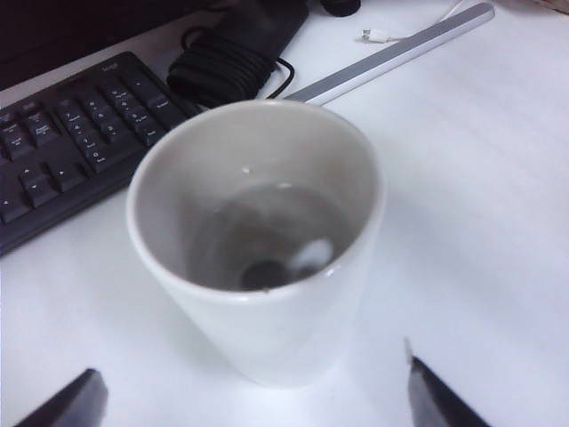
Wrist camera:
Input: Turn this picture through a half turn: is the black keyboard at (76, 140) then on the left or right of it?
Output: Right.
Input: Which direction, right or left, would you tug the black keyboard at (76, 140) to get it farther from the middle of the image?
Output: Left.
